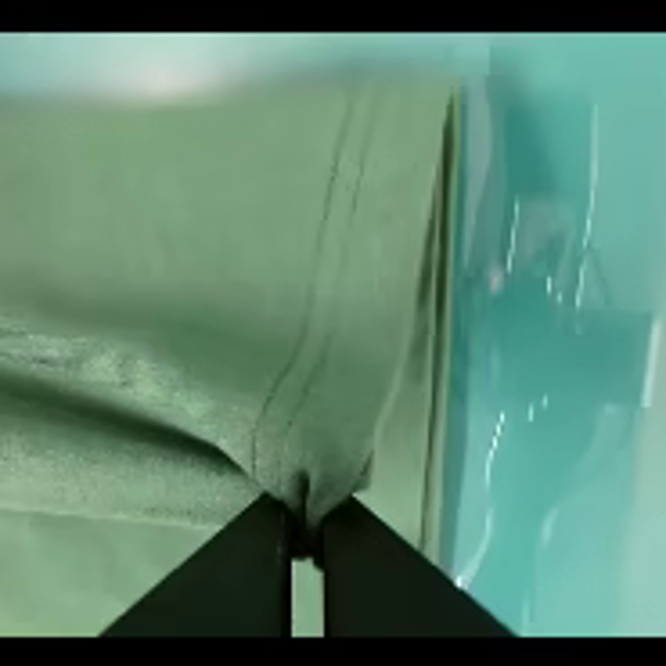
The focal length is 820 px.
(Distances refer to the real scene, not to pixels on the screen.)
<question>How far off is the spot at pixel (239,343) from the spot at pixel (153,613)? Reply in plain English.</question>
<answer>The actual distance between the spot at pixel (153,613) and the spot at pixel (239,343) is close to 0.13 metres.</answer>
<question>How much more distant from the viewpoint is the spot at pixel (372,163) than the spot at pixel (336,603)? Reply in plain English.</question>
<answer>The depth of the spot at pixel (372,163) minus the depth of the spot at pixel (336,603) comes out to 0.10 metres.</answer>
<question>Out of the spot at pixel (153,613) and the spot at pixel (595,423), which is closer in? Reply in plain English.</question>
<answer>Comparing the spot at pixel (153,613) and the spot at pixel (595,423), the smaller distance from the camera belongs to the spot at pixel (153,613).</answer>
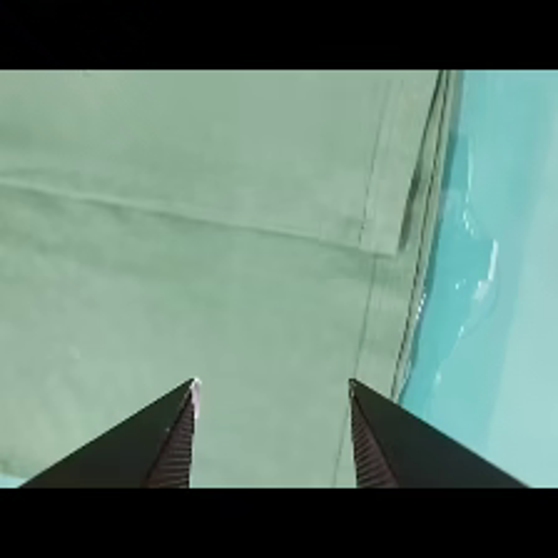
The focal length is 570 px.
<question>How far off is the spot at pixel (73,347) from the spot at pixel (499,158)? Reply in plain English.</question>
<answer>The actual distance between the spot at pixel (499,158) and the spot at pixel (73,347) is close to 0.30 metres.</answer>
<question>How much more distant from the viewpoint is the spot at pixel (73,347) than the spot at pixel (354,165)? Reply in plain English.</question>
<answer>The depth of the spot at pixel (73,347) minus the depth of the spot at pixel (354,165) comes out to 0.10 metres.</answer>
<question>Out of the spot at pixel (230,297) and the spot at pixel (63,364), which is closer in? Reply in plain English.</question>
<answer>Comparing the spot at pixel (230,297) and the spot at pixel (63,364), the smaller distance from the camera belongs to the spot at pixel (230,297).</answer>
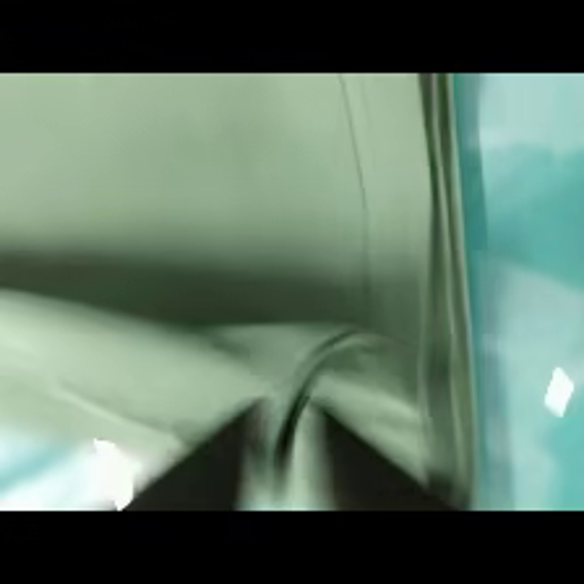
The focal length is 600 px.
<question>How far off is the spot at pixel (212,207) from the spot at pixel (345,342)? Reply in plain English.</question>
<answer>The actual distance between the spot at pixel (345,342) and the spot at pixel (212,207) is close to 0.07 metres.</answer>
<question>How much more distant from the viewpoint is the spot at pixel (452,444) than the spot at pixel (319,421)? Reply in plain English.</question>
<answer>The depth of the spot at pixel (452,444) minus the depth of the spot at pixel (319,421) comes out to 0.08 metres.</answer>
<question>Out of the spot at pixel (314,175) and the spot at pixel (507,449), which is closer in? Reply in plain English.</question>
<answer>Comparing the spot at pixel (314,175) and the spot at pixel (507,449), the smaller distance from the camera belongs to the spot at pixel (314,175).</answer>
